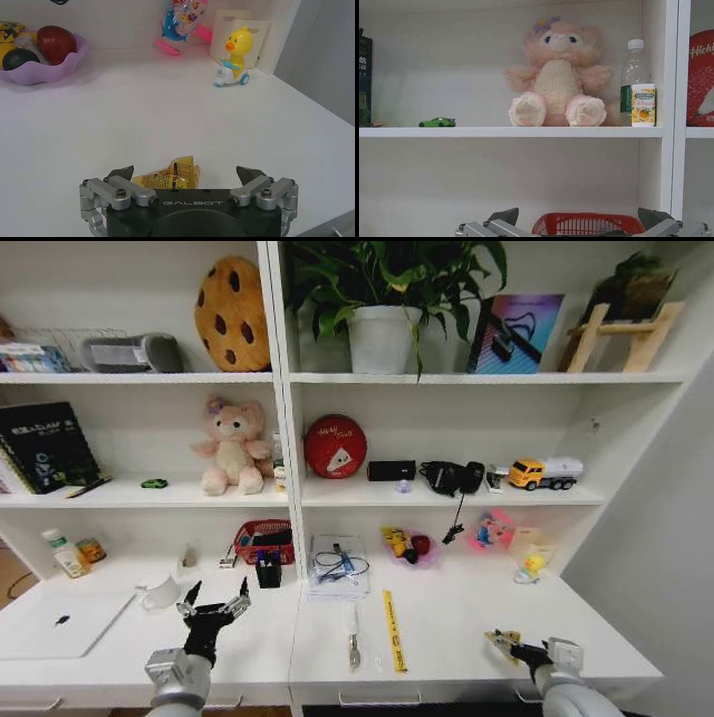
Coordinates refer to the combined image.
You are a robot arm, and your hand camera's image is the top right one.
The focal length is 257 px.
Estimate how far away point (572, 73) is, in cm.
57.0
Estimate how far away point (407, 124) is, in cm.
74.2
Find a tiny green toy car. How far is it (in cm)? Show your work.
Location: (438, 122)
Edge pixels: (421, 122), (455, 122)
Size in the image = 455 − 421 = 34 px
Physical size ≈ 7.6 cm
Depth = focal length × physical size ÷ size in the image = 257 × 7.6 ÷ 34 = 57.4 cm
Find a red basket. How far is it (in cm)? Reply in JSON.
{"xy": [584, 223], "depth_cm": 69.4}
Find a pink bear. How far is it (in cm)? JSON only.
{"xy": [557, 75], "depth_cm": 55.9}
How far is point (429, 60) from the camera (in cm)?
71.8
